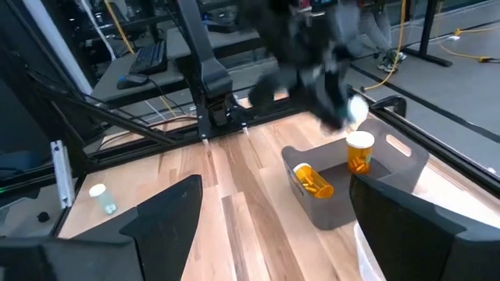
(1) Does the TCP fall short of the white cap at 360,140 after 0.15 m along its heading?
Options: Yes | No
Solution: Yes
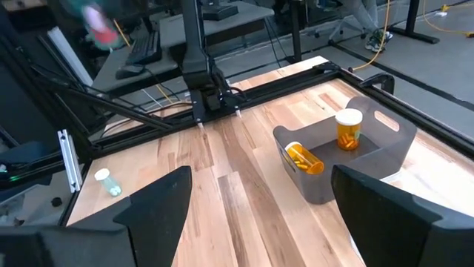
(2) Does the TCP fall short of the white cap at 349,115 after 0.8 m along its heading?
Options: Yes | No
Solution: No
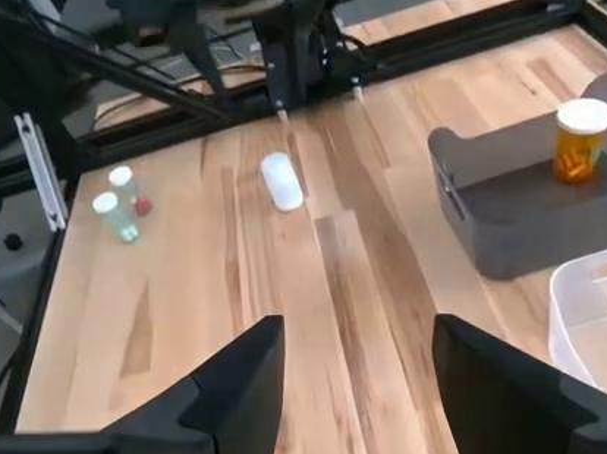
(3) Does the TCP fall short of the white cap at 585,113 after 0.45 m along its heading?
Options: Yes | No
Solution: No
